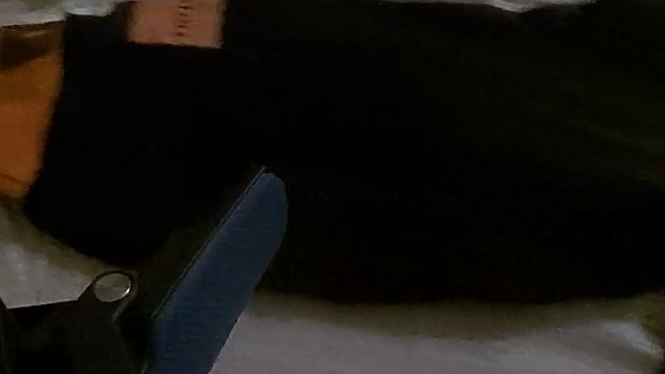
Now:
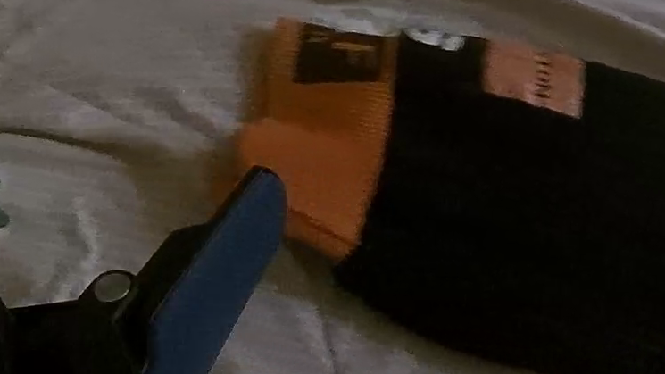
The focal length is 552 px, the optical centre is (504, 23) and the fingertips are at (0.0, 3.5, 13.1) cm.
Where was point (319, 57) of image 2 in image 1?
[12, 49]
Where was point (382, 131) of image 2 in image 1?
[52, 93]
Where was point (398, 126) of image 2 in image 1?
[63, 86]
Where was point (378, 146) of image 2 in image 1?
[48, 104]
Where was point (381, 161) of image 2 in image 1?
[50, 115]
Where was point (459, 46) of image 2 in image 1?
[109, 11]
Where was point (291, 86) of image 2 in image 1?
out of view
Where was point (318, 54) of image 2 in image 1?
[12, 47]
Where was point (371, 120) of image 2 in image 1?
[45, 87]
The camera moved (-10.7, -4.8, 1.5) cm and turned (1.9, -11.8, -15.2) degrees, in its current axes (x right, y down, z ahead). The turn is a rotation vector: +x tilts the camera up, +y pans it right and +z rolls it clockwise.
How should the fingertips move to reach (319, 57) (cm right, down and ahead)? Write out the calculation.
Match in image 1: (12, 49)
Lens distortion: too large to triangulate
Depth by eye ≈ 19.7 cm
Right of the camera ≈ -6.9 cm
Down from the camera ≈ 1.3 cm
Offset = (right, down, depth) − fingertips = (-6.9, 1.3, 19.7) − (0.0, 3.5, 13.1) = (-6.9, -2.2, 6.6) cm
If I closed now, would that point be between the fingertips? no
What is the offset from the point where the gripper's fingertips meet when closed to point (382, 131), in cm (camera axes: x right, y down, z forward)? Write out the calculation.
Match in image 1: (52, 93)
Lens distortion: too large to triangulate
Depth by eye ≈ 18.7 cm
Right of the camera ≈ -4.3 cm
Down from the camera ≈ 3.8 cm
Offset = (right, down, depth) − fingertips = (-4.3, 3.8, 18.7) − (0.0, 3.5, 13.1) = (-4.3, 0.3, 5.6) cm
If I closed now, would that point be between the fingertips? no
